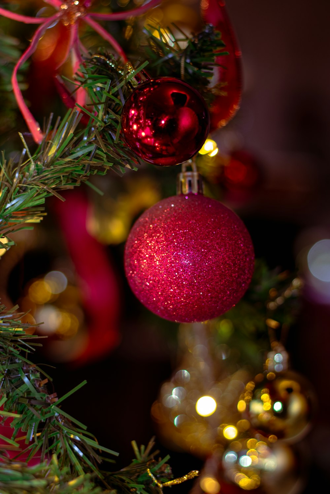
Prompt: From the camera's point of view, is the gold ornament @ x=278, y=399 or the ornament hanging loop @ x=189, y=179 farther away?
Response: the gold ornament

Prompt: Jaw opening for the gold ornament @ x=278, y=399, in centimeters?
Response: approx. 4.0 centimeters

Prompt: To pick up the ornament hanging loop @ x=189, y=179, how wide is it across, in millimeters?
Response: approx. 12 millimeters

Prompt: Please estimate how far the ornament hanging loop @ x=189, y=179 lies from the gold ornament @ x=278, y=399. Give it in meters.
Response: approx. 0.133 meters

